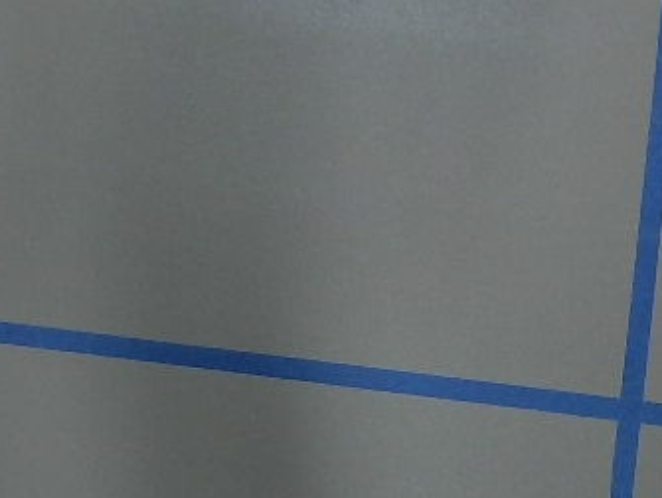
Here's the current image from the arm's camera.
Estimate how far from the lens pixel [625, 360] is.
16.4 inches.
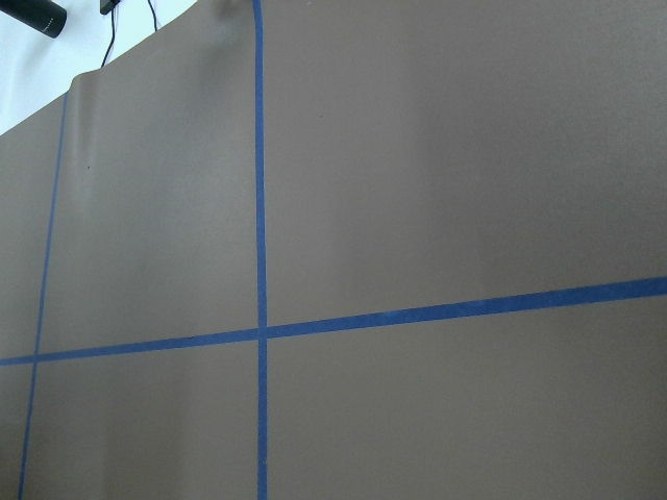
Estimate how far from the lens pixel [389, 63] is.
15.8 inches.
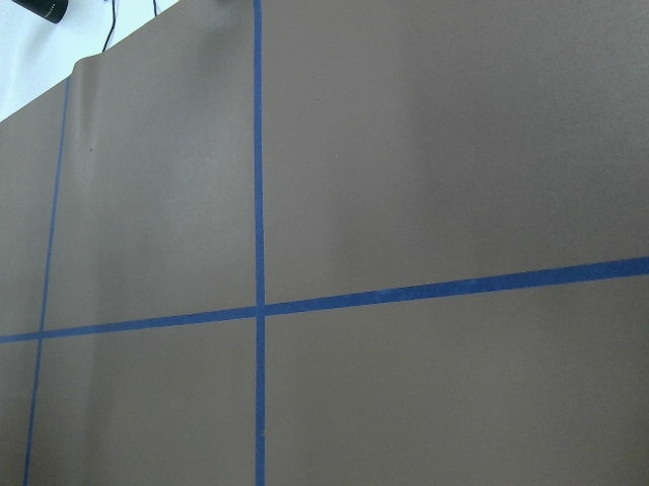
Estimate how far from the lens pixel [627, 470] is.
10.0 inches.
